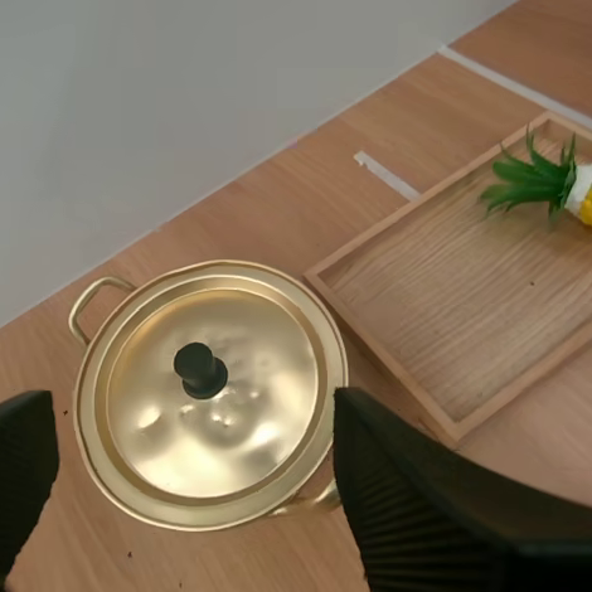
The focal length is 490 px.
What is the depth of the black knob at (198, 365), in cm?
28.7
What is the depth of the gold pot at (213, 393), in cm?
30.9
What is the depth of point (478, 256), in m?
0.373
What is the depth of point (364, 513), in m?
0.093
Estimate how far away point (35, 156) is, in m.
0.356
